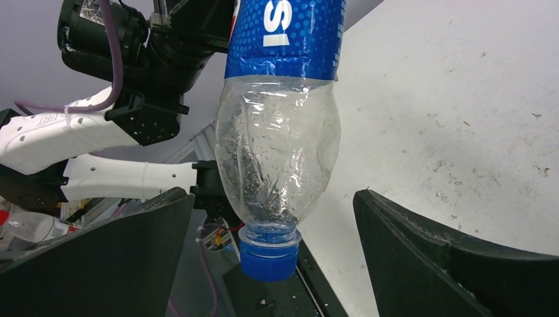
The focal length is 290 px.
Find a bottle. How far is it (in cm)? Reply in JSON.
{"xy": [278, 117], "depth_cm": 10.5}
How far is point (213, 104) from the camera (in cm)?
74.8
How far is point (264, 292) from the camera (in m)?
0.496
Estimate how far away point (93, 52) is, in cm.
24.8
